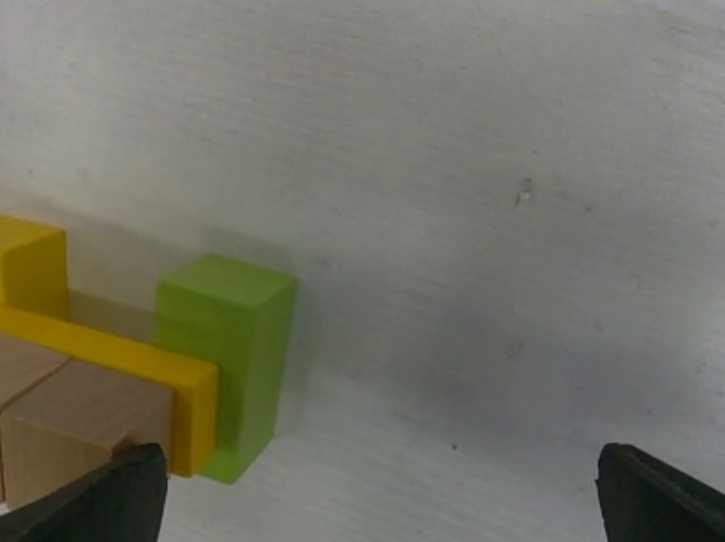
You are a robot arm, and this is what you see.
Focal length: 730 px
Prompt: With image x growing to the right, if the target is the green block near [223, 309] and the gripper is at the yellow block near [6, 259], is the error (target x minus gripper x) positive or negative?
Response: positive

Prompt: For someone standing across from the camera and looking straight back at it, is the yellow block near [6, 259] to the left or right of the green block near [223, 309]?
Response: right

